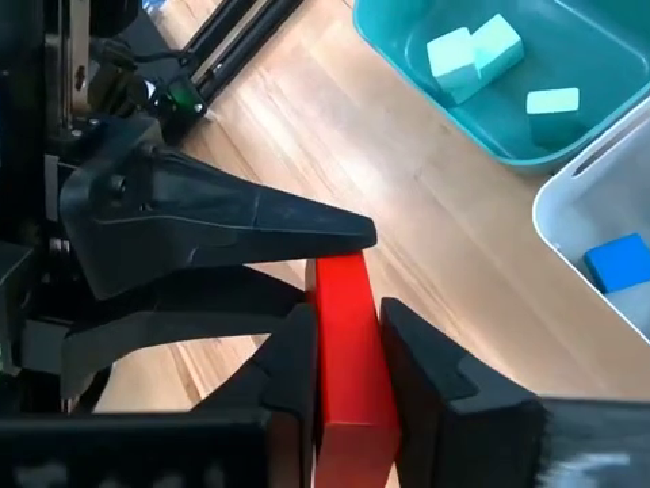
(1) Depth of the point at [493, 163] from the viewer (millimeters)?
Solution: About 354 millimeters
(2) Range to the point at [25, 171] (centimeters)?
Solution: About 10 centimeters
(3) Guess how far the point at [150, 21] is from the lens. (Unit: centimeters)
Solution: About 53 centimeters
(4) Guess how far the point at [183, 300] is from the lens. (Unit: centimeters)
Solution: About 13 centimeters
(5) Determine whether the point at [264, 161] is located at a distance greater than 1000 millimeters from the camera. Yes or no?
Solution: No
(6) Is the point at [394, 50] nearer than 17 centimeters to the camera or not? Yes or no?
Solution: No
